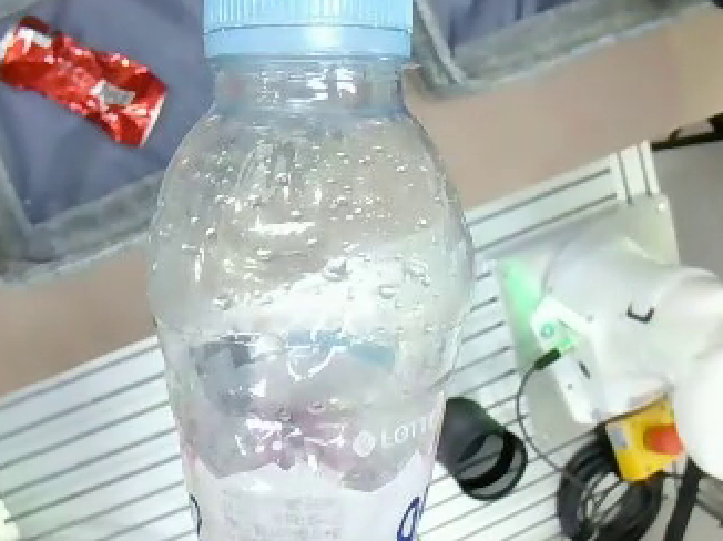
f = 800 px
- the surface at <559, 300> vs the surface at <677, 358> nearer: The surface at <677, 358>.
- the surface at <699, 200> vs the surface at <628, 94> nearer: The surface at <628, 94>.
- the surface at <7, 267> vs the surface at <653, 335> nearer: The surface at <7, 267>.
